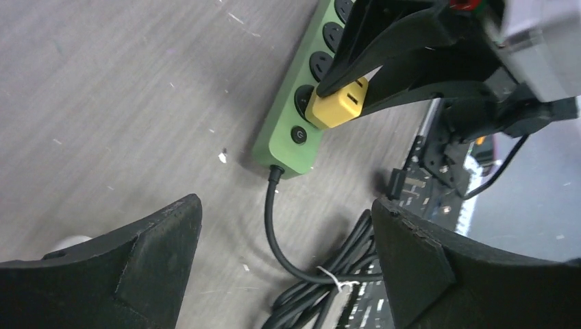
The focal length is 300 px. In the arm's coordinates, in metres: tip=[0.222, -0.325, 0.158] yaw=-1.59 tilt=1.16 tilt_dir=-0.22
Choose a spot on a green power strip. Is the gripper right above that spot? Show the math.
Green power strip: at (283, 150)
Where the gripper would land: (225, 219)
Error right in the picture ≈ 0.031 m
Error up in the picture ≈ 0.053 m
Picture right, in the arm's axes = (cos(yaw), sin(yaw)) = (cos(-1.59), sin(-1.59)) = (-0.019, -1.000)
Picture up, in the arm's axes = (-sin(yaw), cos(yaw)) = (1.000, -0.019)
Move = error right × picture right + error up × picture up = 0.031 × (-0.019, -1.000) + 0.053 × (1.000, -0.019) = (0.052, -0.032) m
Target = tip + move = (0.222, -0.325) + (0.052, -0.032) = (0.274, -0.357) m
Distance to move = √(0.052² + (-0.032)²) = 0.061 m
Lined up (within 0.02 m)? 0.061 ≥ 0.02, so no
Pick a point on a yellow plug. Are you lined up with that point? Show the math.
Yellow plug: at (331, 110)
Where the gripper would land: (225, 219)
Error right in the picture ≈ 0.058 m
Error up in the picture ≈ 0.080 m
Picture right, in the arm's axes = (cos(yaw), sin(yaw)) = (cos(-1.59), sin(-1.59)) = (-0.019, -1.000)
Picture up, in the arm's axes = (-sin(yaw), cos(yaw)) = (1.000, -0.019)
Move = error right × picture right + error up × picture up = 0.058 × (-0.019, -1.000) + 0.080 × (1.000, -0.019) = (0.079, -0.060) m
Target = tip + move = (0.222, -0.325) + (0.079, -0.060) = (0.301, -0.385) m
Distance to move = √(0.079² + (-0.060)²) = 0.099 m
Lined up (within 0.02 m)? 0.099 ≥ 0.02, so no
